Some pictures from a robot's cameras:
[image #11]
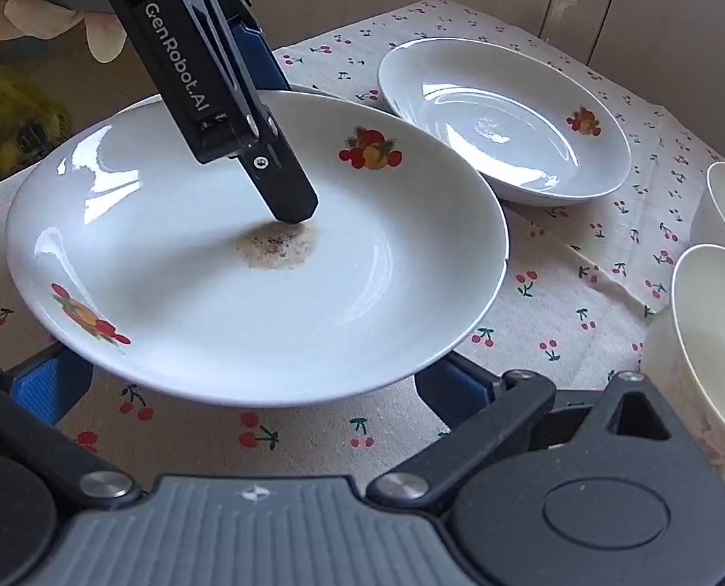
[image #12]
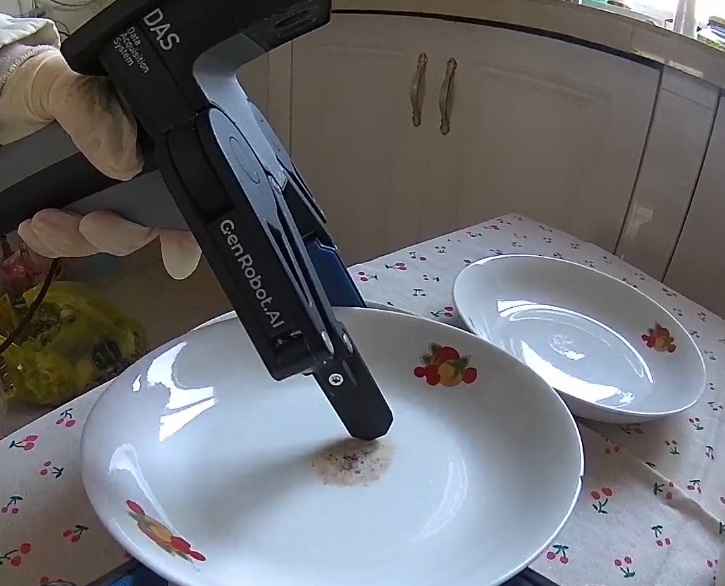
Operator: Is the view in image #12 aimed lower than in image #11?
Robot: no
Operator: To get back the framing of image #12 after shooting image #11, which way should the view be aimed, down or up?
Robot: up
